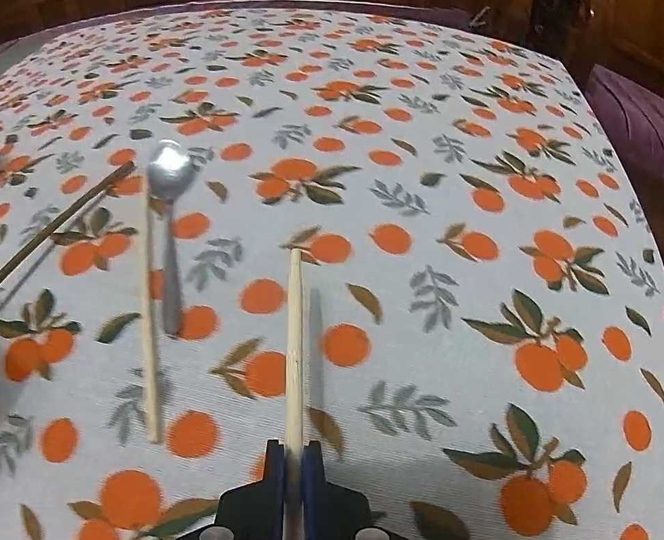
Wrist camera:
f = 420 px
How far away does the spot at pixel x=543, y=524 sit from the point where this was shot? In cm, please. 13.0 cm.
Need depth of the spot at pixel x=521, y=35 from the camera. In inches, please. 21.8 in.
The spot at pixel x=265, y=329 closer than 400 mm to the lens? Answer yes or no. Yes.
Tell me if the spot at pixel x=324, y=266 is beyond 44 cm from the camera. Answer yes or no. No.
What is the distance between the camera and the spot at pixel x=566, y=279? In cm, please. 21.5 cm.
